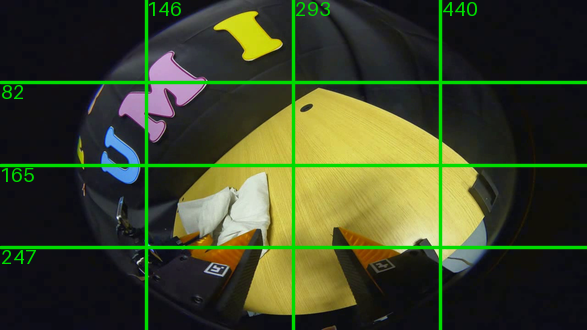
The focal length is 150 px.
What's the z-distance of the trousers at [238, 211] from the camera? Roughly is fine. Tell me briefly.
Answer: 0.35 metres, roughly.
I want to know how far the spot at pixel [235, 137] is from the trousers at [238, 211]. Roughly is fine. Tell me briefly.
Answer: About 0.47 metres apart.
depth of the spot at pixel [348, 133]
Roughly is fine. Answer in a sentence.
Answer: I'd say 0.35 metres.
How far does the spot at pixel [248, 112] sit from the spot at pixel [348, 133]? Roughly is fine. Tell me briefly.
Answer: Just about 0.48 metres.
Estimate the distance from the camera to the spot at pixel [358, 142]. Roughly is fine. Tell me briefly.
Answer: 0.31 metres or so.
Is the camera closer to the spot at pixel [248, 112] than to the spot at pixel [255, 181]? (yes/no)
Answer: No.
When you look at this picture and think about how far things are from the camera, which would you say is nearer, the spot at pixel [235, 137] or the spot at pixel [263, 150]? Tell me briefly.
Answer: The spot at pixel [263, 150], it seems.
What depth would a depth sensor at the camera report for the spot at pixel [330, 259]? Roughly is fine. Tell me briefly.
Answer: Roughly 0.20 metres.
